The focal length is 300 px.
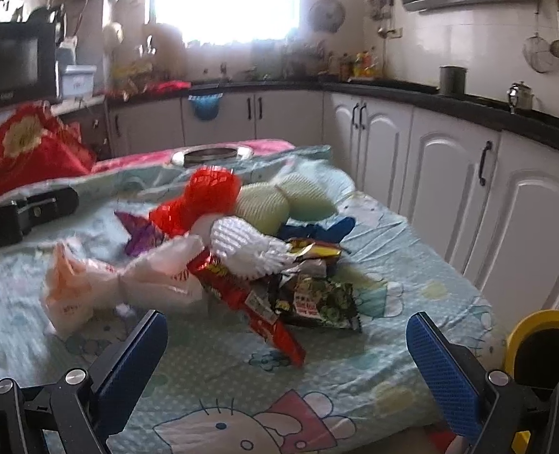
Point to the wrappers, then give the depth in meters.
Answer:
[314, 302], 0.236 meters

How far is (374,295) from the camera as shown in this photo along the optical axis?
264 mm

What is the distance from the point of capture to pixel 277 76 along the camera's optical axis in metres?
1.970

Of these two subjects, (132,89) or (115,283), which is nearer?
(115,283)

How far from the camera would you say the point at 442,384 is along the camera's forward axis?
0.074 metres

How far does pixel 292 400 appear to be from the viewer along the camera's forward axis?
0.173 metres

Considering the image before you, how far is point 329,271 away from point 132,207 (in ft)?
1.085

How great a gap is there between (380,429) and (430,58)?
1.853 meters

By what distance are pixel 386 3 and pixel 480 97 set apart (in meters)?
1.113

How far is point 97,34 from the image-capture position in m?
1.289

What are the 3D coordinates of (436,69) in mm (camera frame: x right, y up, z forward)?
(900, 922, 1352)

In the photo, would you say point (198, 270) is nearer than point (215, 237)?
Yes

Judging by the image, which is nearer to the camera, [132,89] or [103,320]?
[103,320]

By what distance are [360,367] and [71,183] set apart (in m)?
0.517

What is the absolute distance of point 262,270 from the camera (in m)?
0.214

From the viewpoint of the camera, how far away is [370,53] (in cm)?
171.4

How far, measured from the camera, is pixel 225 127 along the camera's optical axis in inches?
62.20

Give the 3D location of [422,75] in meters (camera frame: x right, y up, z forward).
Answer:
(0.869, 0.943, 1.486)
